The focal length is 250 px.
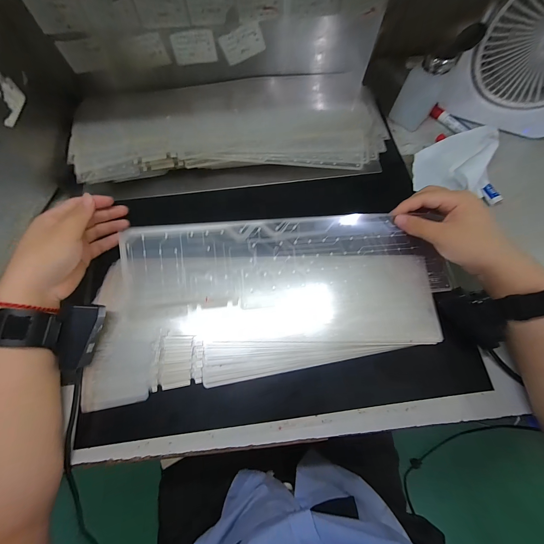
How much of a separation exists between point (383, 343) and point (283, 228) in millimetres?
189

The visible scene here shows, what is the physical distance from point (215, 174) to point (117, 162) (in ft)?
0.44

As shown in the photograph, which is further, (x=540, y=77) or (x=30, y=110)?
(x=540, y=77)

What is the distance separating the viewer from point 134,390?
293 mm

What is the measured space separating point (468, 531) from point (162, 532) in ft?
1.93

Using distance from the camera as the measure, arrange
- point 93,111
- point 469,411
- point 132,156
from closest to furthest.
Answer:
point 469,411 < point 132,156 < point 93,111

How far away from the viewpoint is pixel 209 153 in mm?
358

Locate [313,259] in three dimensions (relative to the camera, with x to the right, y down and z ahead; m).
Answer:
(0.055, -0.017, 0.332)

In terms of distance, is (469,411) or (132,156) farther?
(132,156)

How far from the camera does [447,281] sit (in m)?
0.33

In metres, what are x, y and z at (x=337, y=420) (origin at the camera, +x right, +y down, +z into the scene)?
(0.075, 0.168, 0.287)

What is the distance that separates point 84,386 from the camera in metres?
0.30

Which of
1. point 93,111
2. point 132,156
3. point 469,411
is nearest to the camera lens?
point 469,411

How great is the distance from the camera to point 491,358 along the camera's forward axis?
0.31 m

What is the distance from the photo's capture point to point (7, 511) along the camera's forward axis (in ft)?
0.74

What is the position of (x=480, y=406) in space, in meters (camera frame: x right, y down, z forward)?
(0.244, 0.158, 0.297)

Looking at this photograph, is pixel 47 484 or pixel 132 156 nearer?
pixel 47 484

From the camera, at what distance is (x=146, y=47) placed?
35.3 centimetres

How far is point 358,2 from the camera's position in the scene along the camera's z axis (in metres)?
0.34

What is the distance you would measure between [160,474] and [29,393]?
32.6 centimetres

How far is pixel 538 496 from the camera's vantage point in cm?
43.0

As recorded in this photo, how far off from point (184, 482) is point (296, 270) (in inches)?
17.57

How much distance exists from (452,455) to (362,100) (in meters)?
0.72
